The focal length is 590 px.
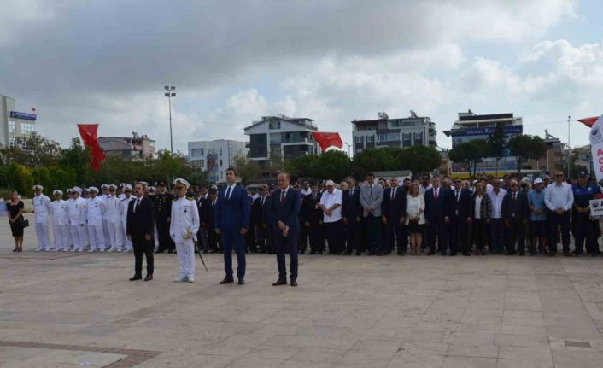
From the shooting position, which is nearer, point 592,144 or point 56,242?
point 592,144

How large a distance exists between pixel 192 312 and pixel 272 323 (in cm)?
140

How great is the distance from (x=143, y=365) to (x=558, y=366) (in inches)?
155

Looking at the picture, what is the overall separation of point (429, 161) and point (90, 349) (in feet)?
225

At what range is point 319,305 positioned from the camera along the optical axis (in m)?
8.48

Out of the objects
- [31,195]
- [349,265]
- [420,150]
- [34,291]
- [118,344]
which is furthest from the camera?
[420,150]

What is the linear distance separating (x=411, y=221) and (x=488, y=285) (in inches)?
196

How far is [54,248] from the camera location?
18.5m

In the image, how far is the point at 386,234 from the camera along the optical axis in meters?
14.9

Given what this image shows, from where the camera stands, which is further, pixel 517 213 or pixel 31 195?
pixel 31 195

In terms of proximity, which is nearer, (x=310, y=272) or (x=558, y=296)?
(x=558, y=296)

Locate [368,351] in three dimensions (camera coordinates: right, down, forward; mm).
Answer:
(689, 1719, 6059)

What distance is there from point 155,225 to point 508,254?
9.45m

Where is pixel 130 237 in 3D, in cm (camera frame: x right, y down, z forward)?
(-336, 105, 1156)

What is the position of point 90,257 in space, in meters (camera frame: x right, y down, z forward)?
(-5.72, 1.99, 16.02)

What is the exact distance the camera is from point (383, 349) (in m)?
6.09

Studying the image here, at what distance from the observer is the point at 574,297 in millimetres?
8656

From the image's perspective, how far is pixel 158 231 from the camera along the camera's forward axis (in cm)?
1680

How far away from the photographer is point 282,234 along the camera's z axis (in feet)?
33.3

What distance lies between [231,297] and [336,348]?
11.1 feet

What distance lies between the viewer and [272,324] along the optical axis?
7359 mm

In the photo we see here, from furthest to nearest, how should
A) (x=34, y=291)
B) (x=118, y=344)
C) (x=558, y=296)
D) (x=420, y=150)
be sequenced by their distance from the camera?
1. (x=420, y=150)
2. (x=34, y=291)
3. (x=558, y=296)
4. (x=118, y=344)

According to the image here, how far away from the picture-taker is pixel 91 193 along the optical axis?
1780 cm
